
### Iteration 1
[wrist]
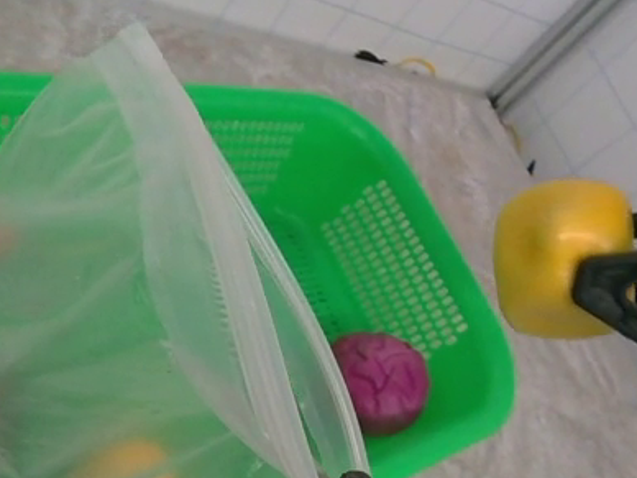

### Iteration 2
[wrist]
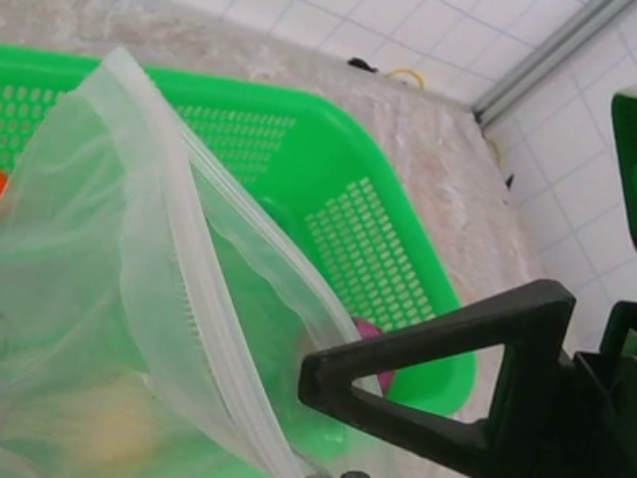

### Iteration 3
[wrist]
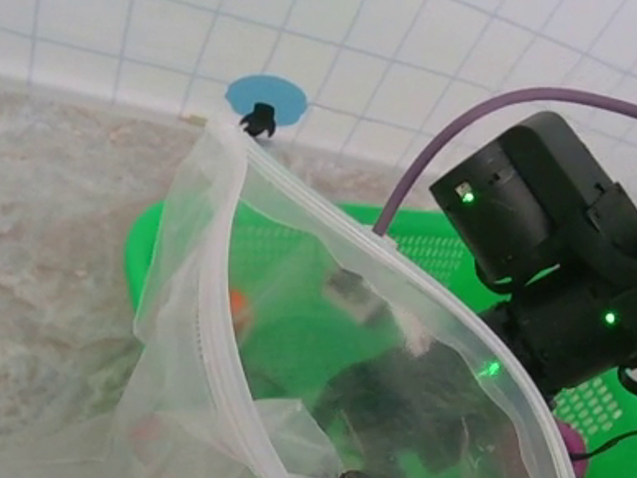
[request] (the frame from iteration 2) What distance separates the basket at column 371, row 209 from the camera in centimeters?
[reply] around 51.8 centimeters
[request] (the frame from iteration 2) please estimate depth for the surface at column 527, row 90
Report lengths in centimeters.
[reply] around 93.1 centimeters
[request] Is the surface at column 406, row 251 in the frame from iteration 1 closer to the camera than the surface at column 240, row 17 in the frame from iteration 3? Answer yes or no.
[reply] yes
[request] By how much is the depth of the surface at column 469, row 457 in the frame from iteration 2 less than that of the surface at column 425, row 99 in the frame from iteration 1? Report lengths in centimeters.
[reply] 59.6 centimeters
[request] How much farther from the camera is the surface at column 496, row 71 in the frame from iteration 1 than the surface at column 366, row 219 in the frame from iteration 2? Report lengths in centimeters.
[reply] 38.5 centimeters
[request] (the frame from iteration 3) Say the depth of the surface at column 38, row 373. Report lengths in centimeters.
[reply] around 41.3 centimeters
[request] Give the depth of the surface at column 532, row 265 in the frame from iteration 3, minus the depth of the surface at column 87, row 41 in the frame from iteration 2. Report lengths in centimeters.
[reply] -23.8 centimeters
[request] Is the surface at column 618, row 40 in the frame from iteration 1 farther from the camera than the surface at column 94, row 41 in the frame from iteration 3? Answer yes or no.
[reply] yes
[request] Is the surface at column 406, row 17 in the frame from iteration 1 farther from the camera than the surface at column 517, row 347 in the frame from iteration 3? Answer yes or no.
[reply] yes
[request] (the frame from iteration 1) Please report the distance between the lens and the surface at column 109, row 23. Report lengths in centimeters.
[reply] around 55.2 centimeters
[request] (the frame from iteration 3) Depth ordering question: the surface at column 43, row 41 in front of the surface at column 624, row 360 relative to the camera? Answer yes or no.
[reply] no
